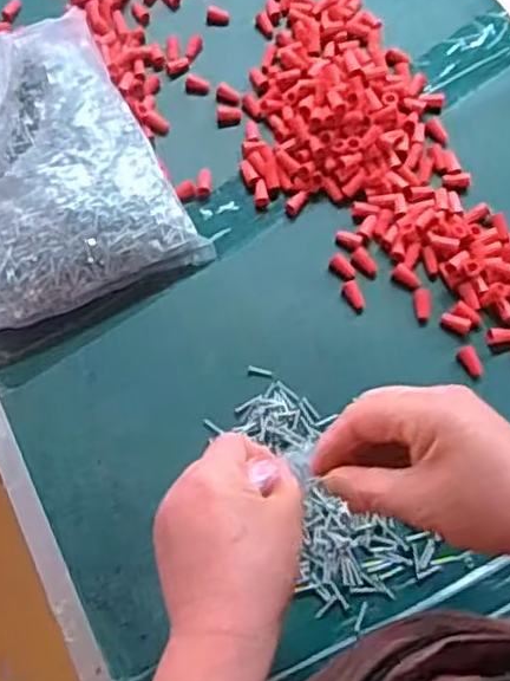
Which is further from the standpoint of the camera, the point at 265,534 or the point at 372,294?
the point at 372,294

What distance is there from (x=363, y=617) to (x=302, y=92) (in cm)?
42.8

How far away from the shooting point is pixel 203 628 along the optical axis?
15.11 inches

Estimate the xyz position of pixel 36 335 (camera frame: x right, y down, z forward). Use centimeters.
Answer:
(-18.3, -0.5, 61.8)

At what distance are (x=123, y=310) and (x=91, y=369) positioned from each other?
0.200ft

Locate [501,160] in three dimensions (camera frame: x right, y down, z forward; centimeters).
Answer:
(21.1, -15.8, 68.8)

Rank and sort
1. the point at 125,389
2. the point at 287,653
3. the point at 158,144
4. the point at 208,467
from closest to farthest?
the point at 208,467 → the point at 287,653 → the point at 125,389 → the point at 158,144

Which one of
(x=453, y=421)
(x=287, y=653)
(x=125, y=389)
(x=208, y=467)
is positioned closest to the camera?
(x=453, y=421)

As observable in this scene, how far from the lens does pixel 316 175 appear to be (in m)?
0.66

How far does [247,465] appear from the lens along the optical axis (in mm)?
438

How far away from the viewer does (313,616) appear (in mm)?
560

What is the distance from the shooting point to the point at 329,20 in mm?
714

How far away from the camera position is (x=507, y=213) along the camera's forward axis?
2.230ft

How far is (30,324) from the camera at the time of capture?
606 millimetres

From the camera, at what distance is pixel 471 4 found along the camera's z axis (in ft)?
2.41

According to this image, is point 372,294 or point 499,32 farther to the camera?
point 499,32

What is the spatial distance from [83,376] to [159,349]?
0.07m

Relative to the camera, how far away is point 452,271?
2.105 ft

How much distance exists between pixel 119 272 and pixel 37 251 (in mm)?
69

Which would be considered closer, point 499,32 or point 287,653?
point 287,653

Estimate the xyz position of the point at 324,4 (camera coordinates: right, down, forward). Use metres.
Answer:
(0.064, -0.320, 0.720)

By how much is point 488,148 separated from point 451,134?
3.3cm

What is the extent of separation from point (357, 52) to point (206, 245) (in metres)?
0.24
